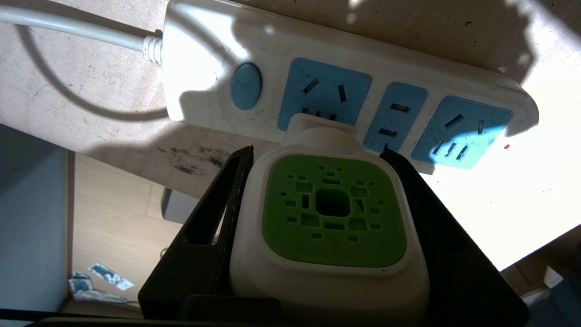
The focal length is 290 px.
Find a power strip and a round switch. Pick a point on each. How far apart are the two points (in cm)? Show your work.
Power strip: at (272, 50), depth ≈ 11.9 cm
Round switch: at (245, 86), depth ≈ 12.7 cm
Gap in the image plane ≈ 1.8 cm
Depth gap = 12.7 − 11.9 = 0.8 cm
Straight-line distance = √(gap in the image plane² + depth gap²) = √(1.8² + 0.8²) = 2.0 cm
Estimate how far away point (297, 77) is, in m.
0.125
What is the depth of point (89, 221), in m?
1.223
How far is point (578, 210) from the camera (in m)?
0.200
